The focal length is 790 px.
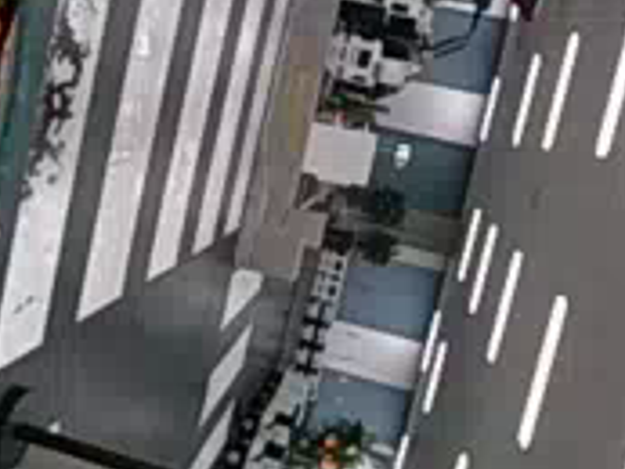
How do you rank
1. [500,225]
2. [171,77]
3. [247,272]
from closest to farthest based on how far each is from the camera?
1. [171,77]
2. [247,272]
3. [500,225]

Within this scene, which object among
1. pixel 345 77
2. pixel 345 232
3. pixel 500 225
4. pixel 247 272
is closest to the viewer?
pixel 247 272

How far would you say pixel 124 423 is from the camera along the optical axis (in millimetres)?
4550

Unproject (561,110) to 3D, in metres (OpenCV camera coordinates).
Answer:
(2.571, -1.321, 8.482)

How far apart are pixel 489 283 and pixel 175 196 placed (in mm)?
6548

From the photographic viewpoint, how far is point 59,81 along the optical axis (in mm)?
2559

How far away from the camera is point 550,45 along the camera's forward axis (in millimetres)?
9960

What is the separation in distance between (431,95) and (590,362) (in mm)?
10129

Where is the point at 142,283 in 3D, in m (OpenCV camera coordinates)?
(-0.928, 0.263, 4.207)

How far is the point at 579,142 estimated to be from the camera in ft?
23.930

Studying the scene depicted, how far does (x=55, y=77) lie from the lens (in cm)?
252.8

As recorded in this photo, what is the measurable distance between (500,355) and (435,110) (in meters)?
7.436

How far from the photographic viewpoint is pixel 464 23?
14139mm

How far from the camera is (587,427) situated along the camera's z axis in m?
5.241

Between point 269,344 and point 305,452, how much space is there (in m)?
1.828

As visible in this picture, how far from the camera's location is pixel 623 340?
16.297 feet

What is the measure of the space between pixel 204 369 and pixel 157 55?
3758 mm

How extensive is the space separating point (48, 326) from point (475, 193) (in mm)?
11835

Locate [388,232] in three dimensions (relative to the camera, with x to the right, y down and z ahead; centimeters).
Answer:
(138.0, -5.7, 1521.3)

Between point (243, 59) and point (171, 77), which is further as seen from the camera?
point (243, 59)

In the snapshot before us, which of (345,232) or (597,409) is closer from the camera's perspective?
(597,409)

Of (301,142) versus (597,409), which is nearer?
(597,409)

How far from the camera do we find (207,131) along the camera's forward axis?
474.6 centimetres
